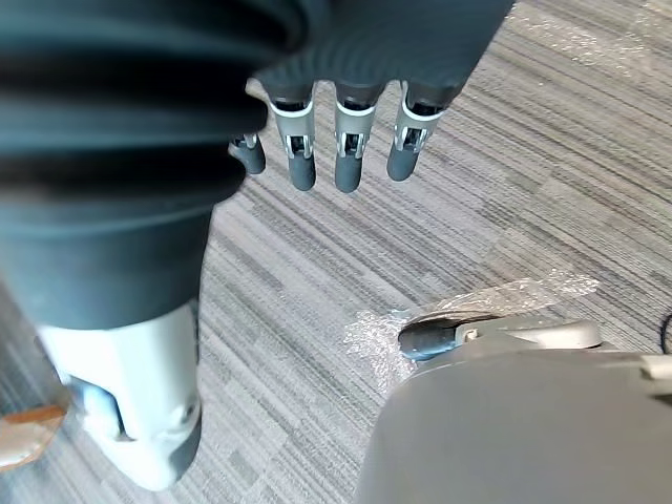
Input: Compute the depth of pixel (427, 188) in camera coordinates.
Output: Roughly 582 mm.
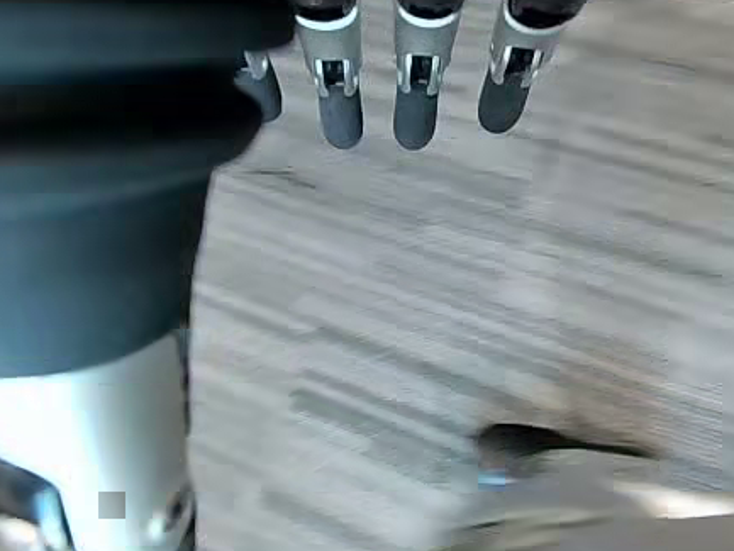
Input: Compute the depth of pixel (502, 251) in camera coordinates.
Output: Roughly 558 mm.
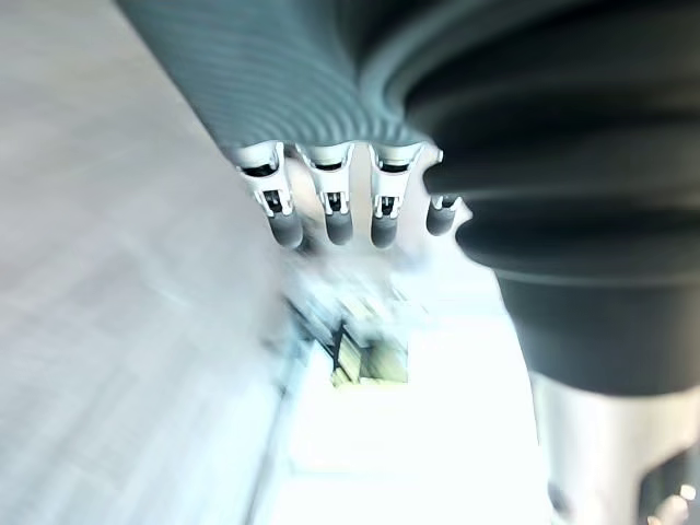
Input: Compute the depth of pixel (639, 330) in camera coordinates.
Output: Roughly 76 mm.
